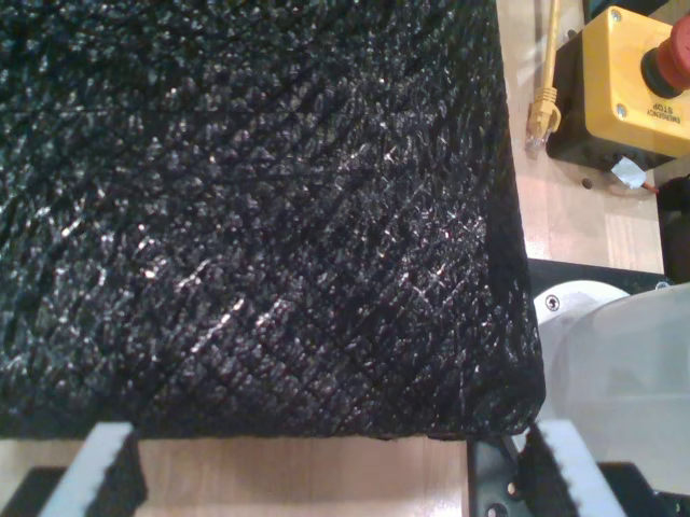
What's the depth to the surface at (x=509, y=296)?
25.4 centimetres
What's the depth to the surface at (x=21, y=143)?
19.9 centimetres
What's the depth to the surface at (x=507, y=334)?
24.9 centimetres
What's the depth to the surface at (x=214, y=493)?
28.8 centimetres
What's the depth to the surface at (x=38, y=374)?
18.6 centimetres
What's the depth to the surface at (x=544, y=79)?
38.6 centimetres
